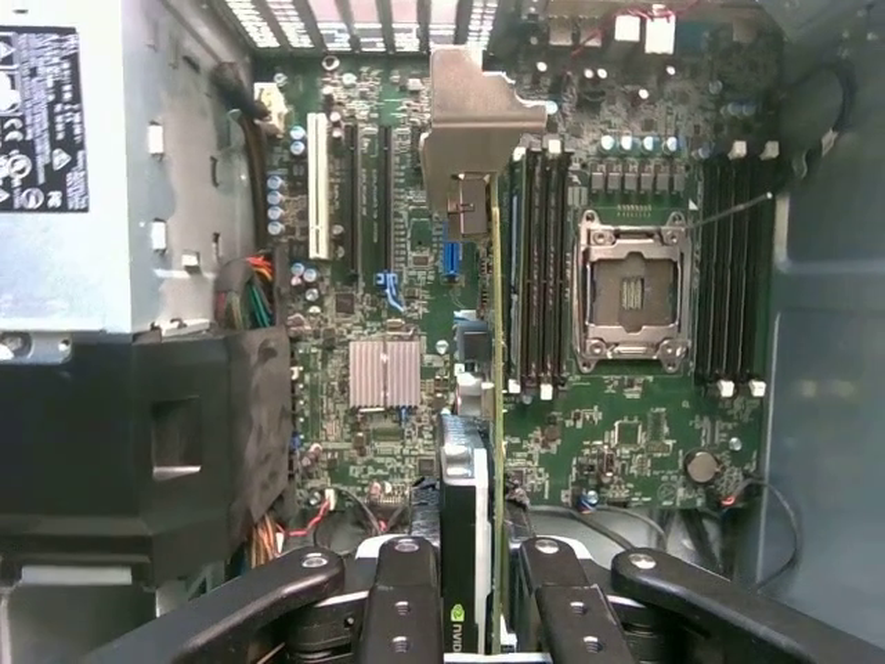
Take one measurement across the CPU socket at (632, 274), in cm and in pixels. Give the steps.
True size ≈ 8.3 cm
Endpoints: (631, 358), (634, 227)
Apparent size = sqrt((634 - 631)^2 + (358 - 227)^2) = 131 px
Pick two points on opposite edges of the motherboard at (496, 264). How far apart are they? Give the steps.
True size ≈ 30.2 cm
Endpoints: (292, 264), (768, 264)
Apparent size = 768 - 292 = 476 px
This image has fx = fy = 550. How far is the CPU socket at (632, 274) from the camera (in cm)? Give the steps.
Distance from the camera = focal length * true size / apparent size = 550 * 8.3 / 131 = 34.8 cm
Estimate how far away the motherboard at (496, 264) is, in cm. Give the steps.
Distance from the camera = focal length * true size / apparent size = 550 * 30.2 / 476 = 34.9 cm
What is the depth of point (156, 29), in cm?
21.9
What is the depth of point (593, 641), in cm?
7.4
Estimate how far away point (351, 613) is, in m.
0.094
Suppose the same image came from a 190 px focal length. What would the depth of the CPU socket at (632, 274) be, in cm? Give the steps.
Distance from the camera = focal length * true size / apparent size = 190 * 8.3 / 131 = 12.0 cm
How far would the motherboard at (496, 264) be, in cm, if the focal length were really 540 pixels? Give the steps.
Distance from the camera = focal length * true size / apparent size = 540 * 30.2 / 476 = 34.3 cm
